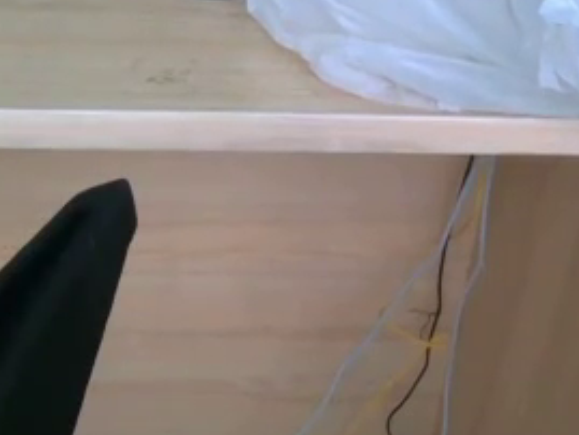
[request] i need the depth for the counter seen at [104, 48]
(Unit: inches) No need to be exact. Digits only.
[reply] 13
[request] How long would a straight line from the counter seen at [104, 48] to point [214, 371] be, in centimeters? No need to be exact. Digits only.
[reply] 73
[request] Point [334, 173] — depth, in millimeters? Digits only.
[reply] 801
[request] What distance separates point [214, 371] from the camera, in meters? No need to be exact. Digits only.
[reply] 1.00
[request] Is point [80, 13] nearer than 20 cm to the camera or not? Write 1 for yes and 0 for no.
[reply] 0
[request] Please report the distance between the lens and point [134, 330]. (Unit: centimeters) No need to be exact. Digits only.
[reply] 96
